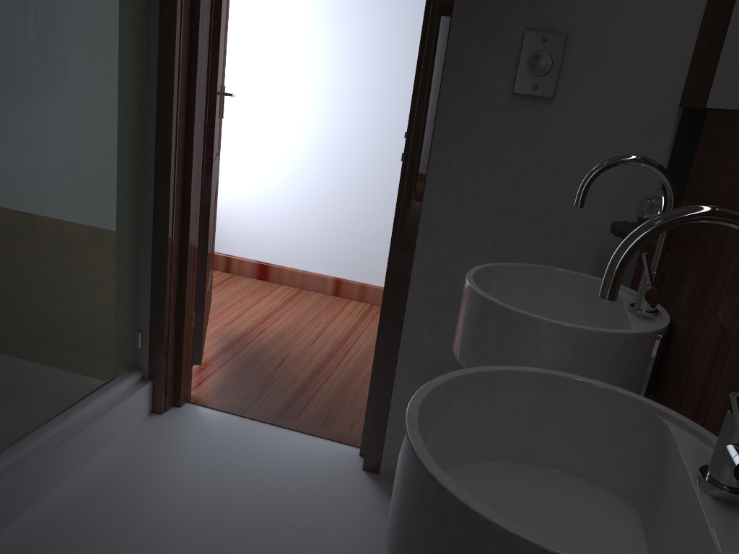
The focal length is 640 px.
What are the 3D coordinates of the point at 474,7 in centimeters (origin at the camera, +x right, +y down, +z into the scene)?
(27, -70, 167)

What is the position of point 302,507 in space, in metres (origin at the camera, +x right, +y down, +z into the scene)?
(-0.20, 0.69, 1.91)

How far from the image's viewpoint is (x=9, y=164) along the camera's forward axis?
1.51 metres

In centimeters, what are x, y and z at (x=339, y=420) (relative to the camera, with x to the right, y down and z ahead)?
(-11, 54, 240)

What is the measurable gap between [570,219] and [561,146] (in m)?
0.20

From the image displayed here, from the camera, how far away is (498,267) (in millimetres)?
1489

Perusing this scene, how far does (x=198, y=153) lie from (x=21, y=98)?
649mm

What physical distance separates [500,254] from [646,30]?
675mm

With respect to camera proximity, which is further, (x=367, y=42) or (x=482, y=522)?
(x=367, y=42)

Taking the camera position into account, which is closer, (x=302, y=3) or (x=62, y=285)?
(x=62, y=285)

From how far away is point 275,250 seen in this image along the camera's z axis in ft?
12.3

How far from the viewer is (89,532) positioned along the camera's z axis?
1698 mm

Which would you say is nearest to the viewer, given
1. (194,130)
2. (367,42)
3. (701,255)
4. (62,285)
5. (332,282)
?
(701,255)

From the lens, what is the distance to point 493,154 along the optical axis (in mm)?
1757

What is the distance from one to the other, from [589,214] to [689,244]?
19.6 inches

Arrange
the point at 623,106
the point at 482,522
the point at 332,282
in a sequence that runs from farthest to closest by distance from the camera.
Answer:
the point at 332,282 → the point at 623,106 → the point at 482,522

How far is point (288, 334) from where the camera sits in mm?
3100

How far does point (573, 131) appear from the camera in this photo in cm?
169

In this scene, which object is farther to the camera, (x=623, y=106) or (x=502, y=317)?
(x=623, y=106)

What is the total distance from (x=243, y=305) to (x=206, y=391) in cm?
95

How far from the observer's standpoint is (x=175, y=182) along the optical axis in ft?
6.75

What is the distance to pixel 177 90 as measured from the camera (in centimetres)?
197

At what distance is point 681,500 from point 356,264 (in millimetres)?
2947
